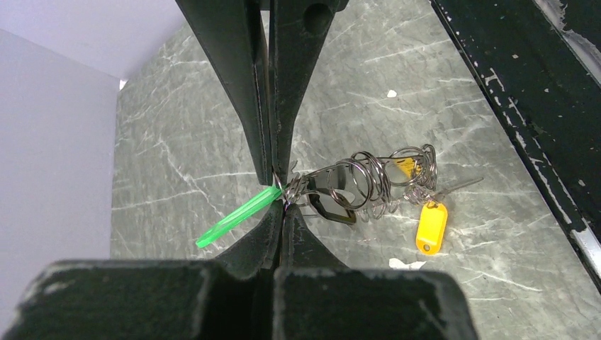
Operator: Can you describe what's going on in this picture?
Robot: A black gripper holds a tangle of silvery wire rings with a green strip and yellow tags attached. Below is a grey surface with pale, marble-like veins and a few small white flecks. A plain pale surface is at the left, and a worn black edge with chipped paint runs along the right.
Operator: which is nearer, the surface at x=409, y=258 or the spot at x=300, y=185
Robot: the spot at x=300, y=185
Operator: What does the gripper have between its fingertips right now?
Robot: The fingertips are closed on a tangled bunch of metal wire rings with colored tags, near a bright green strip.
